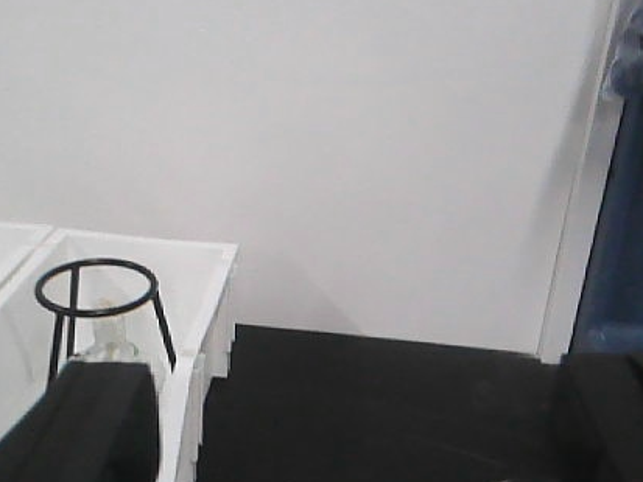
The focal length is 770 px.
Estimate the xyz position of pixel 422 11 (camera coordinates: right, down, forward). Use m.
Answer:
(0.084, -0.190, 0.632)

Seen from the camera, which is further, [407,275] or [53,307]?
[407,275]

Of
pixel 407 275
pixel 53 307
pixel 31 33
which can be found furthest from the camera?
pixel 407 275

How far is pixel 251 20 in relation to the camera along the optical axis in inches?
25.45

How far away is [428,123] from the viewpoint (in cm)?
67.0

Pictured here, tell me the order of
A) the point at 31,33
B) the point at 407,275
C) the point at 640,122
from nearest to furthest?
the point at 640,122 < the point at 31,33 < the point at 407,275

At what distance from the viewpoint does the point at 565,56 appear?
0.64m

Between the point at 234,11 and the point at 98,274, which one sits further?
the point at 234,11

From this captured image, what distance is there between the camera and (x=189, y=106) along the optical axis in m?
0.68

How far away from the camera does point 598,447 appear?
0.09 meters

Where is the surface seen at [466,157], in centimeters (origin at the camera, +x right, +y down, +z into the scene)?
(12.9, -7.3, 68.0)

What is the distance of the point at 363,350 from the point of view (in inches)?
28.95

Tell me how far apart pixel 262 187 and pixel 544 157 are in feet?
0.83

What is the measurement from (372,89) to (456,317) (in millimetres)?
239

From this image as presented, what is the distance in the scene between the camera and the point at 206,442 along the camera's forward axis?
60.3cm

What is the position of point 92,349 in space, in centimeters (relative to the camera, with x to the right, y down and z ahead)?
(-16.4, 7.8, 57.2)

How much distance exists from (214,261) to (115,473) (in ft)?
1.89

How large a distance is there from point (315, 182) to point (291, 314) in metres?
0.14

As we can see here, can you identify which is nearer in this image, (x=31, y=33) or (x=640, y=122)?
(x=640, y=122)

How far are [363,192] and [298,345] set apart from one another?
16.0 cm

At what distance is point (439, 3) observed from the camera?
24.73 inches

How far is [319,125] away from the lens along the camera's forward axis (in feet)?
2.23

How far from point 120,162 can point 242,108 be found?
0.12 metres
